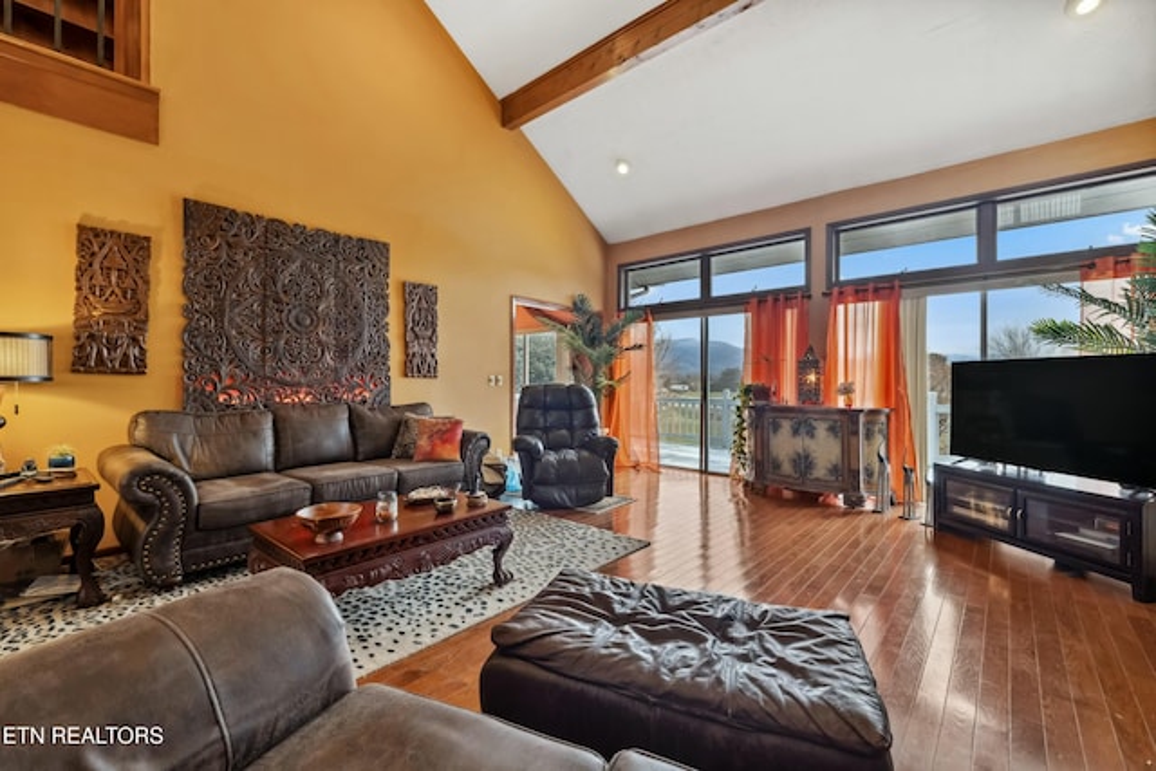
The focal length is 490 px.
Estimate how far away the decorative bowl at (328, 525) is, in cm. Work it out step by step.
Edge pixels: (295, 516), (362, 508)
Actual size ≈ 31.2 cm
Size in pixels = sqrt((362 - 295)^2 + (516 - 508)^2) = 67 px
Distance = focal length * actual size / size in pixels = 490 * 31.2 / 67 = 228.2 cm
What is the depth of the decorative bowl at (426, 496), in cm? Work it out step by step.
Edge pixels: (403, 498), (456, 489)
Actual size ≈ 30.7 cm
Size in pixels = sqrt((456 - 403)^2 + (498 - 489)^2) = 54 px
Distance = focal length * actual size / size in pixels = 490 * 30.7 / 54 = 278.6 cm
